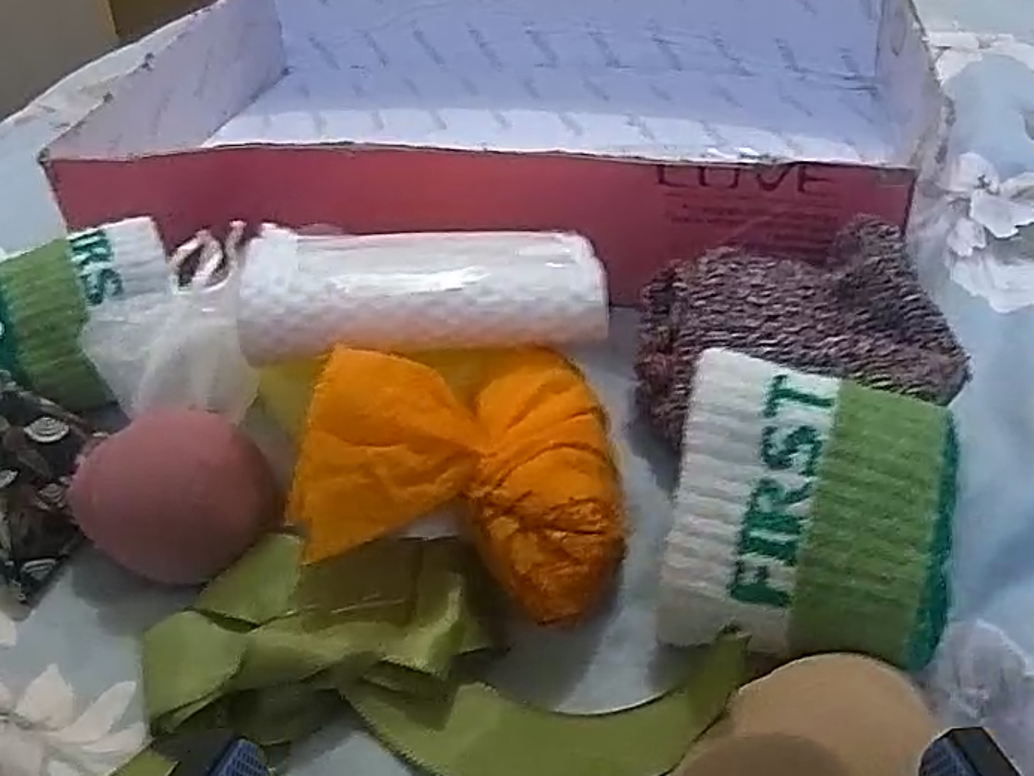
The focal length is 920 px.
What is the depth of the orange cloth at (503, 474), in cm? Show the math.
Physical size ≈ 6.2 cm
Opposite edges: (304, 422), (622, 506)
Apparent size = √((622 − 304)² + (506 − 422)²) = 329 px
Distance from the camera = focal length × physical size / apparent size = 920 × 6.2 / 329 = 17.3 cm
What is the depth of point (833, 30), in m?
0.33
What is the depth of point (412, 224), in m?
0.24
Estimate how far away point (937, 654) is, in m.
0.17
